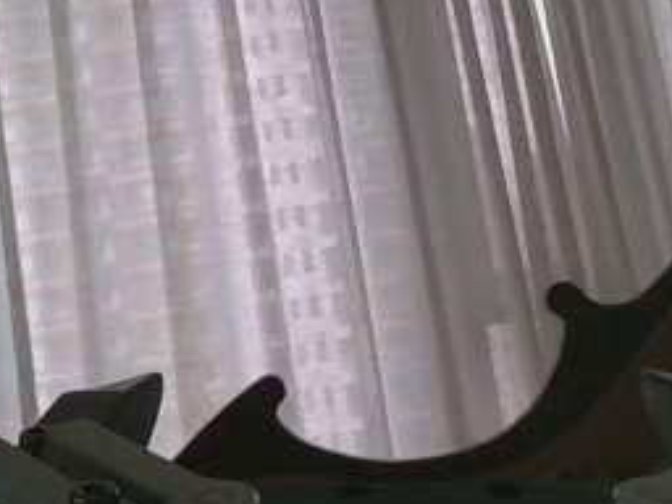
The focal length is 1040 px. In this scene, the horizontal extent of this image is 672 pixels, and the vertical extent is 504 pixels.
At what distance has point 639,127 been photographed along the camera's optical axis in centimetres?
250.0

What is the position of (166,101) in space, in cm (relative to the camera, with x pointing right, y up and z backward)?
(-39.5, 35.7, -239.2)

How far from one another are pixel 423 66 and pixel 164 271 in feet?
2.559

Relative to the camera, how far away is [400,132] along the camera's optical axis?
2436mm

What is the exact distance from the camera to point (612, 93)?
2.502m

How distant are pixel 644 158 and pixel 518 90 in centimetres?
35.2

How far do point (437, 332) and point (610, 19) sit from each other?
0.889 metres

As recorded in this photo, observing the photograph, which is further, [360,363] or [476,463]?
[360,363]

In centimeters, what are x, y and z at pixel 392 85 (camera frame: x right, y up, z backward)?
(13.5, 40.3, -244.1)

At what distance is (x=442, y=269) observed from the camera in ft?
7.958

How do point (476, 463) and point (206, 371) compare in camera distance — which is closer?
point (476, 463)

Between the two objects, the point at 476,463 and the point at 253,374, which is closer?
the point at 476,463

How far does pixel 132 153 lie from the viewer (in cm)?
237.8

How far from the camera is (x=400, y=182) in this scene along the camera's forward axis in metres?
2.428

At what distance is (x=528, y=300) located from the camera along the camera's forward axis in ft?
7.932

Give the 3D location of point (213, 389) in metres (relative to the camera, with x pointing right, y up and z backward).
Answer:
(-0.274, -0.304, -2.364)

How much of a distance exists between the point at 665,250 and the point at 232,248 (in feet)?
3.402

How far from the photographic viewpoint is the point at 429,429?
2.401m

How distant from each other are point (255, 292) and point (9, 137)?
0.669 m

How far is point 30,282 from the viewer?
7.687ft

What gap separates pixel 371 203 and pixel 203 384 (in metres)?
0.563
